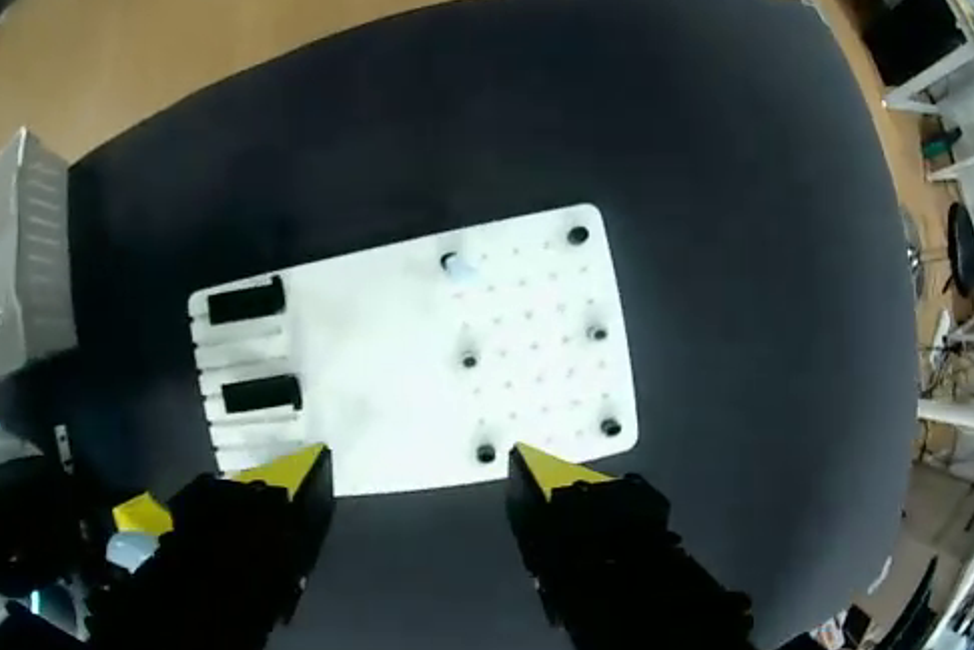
Prompt: will need to grip the board, how wide is it
(in centimetres) No need to be exact.
Response: about 16 cm

Prompt: From this vantage point, how far off is the board, in centimetres? No need to be exact.
Response: about 26 cm

